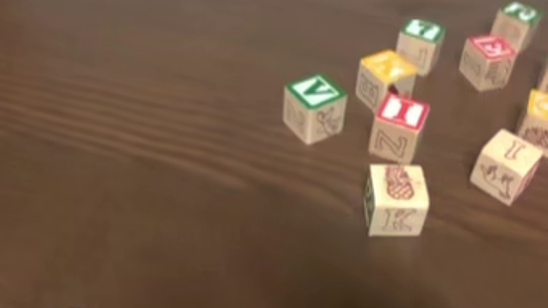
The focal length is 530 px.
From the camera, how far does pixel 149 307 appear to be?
0.871 ft

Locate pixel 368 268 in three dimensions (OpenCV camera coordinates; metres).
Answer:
(0.052, 0.062, 0.279)

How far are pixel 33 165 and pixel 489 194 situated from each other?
0.910 feet

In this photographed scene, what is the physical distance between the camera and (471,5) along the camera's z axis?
19.27 inches

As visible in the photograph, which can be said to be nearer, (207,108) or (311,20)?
(207,108)

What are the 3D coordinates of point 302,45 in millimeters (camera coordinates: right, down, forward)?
(24, -88, 430)

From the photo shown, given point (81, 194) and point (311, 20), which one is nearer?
point (81, 194)

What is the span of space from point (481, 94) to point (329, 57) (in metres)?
0.123

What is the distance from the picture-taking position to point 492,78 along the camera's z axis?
0.386m

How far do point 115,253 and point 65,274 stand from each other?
0.081 feet

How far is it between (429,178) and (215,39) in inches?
8.27

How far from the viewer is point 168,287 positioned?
0.896ft

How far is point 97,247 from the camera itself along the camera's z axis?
29.0 cm

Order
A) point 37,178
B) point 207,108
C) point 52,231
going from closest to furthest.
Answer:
point 52,231
point 37,178
point 207,108

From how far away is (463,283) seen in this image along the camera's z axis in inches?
10.71

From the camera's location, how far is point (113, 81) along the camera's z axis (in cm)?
39.1

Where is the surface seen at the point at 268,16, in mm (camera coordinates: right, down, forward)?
(-3, -119, 461)

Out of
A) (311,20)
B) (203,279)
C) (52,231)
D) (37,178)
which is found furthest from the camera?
(311,20)

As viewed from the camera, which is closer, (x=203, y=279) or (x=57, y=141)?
(x=203, y=279)

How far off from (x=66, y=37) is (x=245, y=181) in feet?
0.673

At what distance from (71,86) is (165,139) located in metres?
0.088

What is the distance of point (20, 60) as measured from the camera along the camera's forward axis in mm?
407

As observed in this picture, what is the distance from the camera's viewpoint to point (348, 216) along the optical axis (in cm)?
30.5
